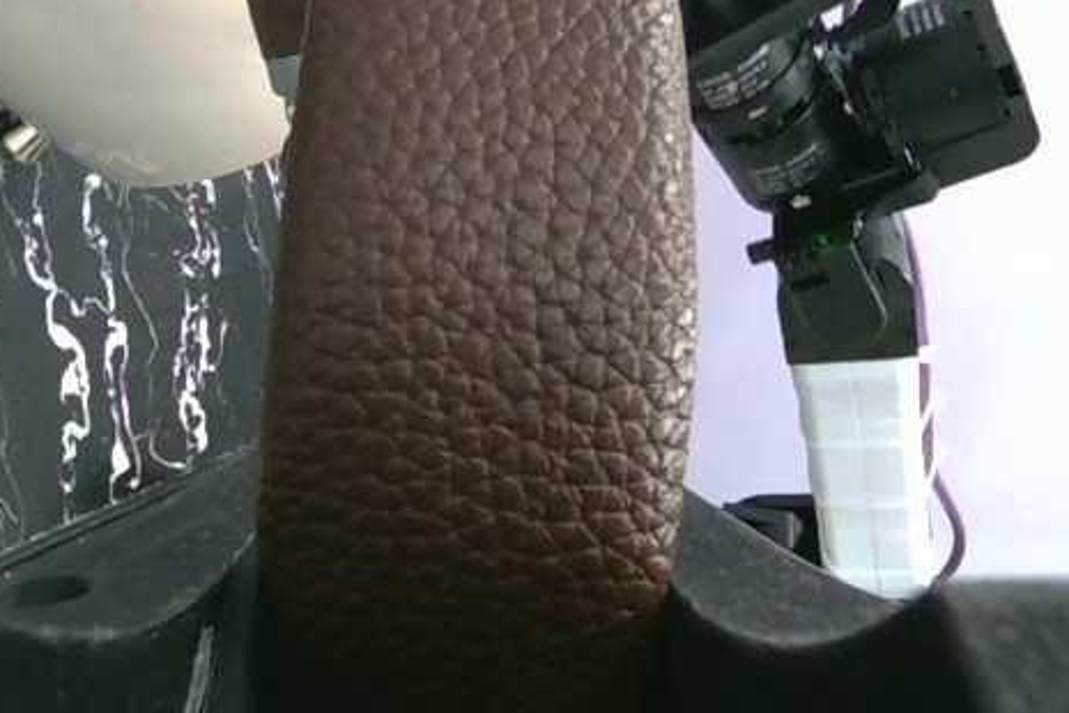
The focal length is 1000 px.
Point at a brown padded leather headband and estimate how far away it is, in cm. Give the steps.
Position in the image: (483, 325)
Opposite edges: (277, 291), (694, 319)
Size in pixels = √((694 - 277)² + (319 - 291)²) = 418 px
Actual size ≈ 3.2 cm
Depth = focal length × actual size / size in pixels = 1000 × 3.2 / 418 = 7.7 cm
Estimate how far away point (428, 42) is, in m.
0.077
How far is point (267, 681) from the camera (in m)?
0.074
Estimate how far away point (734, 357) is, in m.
0.845
